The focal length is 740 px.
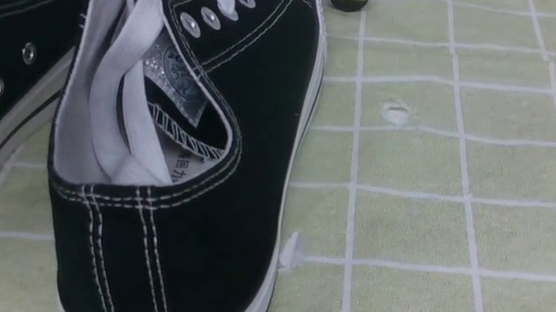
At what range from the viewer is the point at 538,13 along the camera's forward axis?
1.416 ft

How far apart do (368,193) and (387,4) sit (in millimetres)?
162

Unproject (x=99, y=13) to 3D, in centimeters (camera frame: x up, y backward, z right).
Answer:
(4.5, -23.8, -5.6)

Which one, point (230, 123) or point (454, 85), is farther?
point (454, 85)

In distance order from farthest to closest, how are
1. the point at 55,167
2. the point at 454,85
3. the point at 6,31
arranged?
1. the point at 454,85
2. the point at 6,31
3. the point at 55,167

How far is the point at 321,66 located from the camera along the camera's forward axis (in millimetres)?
372

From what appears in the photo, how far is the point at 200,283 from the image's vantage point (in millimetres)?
217

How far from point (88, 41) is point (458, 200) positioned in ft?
0.548

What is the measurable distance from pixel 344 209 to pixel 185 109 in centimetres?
9.3

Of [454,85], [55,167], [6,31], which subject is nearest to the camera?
[55,167]

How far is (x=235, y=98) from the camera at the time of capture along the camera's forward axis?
0.253 metres

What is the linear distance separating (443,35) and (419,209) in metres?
0.140

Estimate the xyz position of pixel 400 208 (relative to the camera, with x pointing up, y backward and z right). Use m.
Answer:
(-0.022, -0.311, 0.051)

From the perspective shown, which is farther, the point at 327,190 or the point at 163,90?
the point at 327,190

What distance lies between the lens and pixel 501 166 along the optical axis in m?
0.332

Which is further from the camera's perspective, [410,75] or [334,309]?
[410,75]

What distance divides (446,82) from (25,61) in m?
0.206

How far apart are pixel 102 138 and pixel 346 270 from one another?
0.352 ft

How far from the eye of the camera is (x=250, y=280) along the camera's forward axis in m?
0.238

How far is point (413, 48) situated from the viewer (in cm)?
40.3

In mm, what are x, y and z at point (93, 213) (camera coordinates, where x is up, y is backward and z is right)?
(-15, -194, -47)

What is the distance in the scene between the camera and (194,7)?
0.849ft

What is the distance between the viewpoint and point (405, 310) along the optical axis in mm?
271
